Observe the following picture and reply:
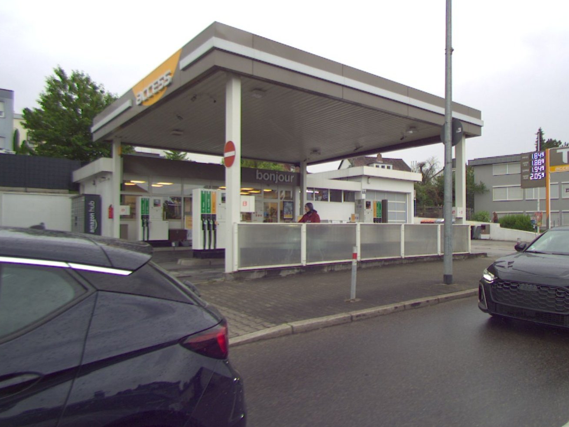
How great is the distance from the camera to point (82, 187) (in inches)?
869

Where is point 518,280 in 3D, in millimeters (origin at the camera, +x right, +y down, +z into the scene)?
(3135, 858, 5506)

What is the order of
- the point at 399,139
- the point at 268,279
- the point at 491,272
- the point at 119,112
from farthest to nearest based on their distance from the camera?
the point at 399,139, the point at 119,112, the point at 268,279, the point at 491,272

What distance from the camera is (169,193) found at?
1930cm

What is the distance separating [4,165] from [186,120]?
1084 centimetres

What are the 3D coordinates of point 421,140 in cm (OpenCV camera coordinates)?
(562, -286, 1721)

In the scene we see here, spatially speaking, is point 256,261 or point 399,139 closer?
point 256,261

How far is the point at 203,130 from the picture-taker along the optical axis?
16302 mm

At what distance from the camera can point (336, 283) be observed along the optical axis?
8.74m

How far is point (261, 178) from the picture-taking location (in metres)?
21.4

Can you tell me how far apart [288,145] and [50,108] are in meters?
15.3

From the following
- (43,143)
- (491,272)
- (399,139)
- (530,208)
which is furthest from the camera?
(530,208)

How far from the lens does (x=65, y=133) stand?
25.4m

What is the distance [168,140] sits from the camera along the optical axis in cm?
1784

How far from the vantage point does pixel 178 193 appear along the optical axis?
64.1 feet

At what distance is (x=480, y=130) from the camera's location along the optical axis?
1504 centimetres

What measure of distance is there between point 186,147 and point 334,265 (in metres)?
11.0

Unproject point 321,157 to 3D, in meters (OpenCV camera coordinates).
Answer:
(1.93, -2.74, 21.86)

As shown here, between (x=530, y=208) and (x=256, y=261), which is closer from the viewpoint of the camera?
(x=256, y=261)

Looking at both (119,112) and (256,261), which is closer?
(256,261)

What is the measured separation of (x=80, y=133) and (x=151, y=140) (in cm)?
955

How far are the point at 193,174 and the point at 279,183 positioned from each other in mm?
4718

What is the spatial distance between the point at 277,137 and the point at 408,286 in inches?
404
